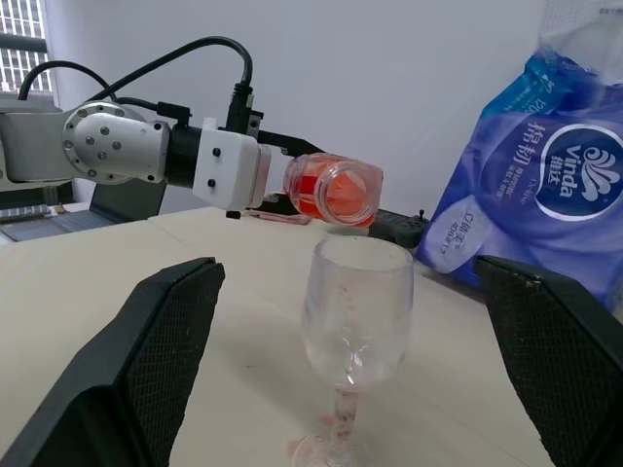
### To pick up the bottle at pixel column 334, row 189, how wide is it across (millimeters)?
42 millimeters, roughly.

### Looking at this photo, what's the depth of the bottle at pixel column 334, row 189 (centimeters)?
Roughly 24.2 centimeters from the viewpoint.

